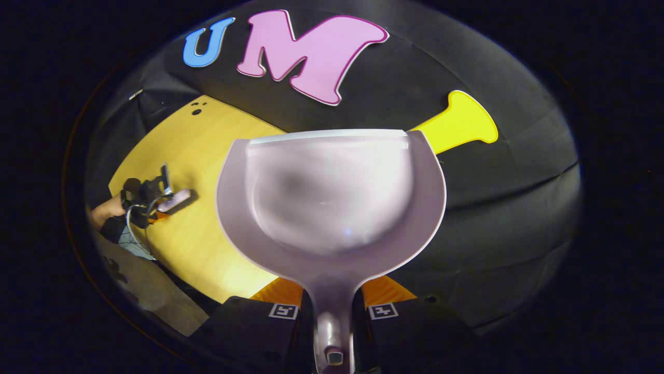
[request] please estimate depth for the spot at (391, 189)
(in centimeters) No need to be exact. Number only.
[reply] 16
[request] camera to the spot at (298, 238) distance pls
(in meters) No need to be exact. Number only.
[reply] 0.15
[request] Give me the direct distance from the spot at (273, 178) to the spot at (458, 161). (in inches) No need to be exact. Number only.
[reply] 19
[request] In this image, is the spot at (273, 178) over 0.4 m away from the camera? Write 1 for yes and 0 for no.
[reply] 0
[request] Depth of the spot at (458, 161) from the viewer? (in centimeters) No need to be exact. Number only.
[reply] 37
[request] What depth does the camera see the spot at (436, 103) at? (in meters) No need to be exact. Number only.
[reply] 0.26
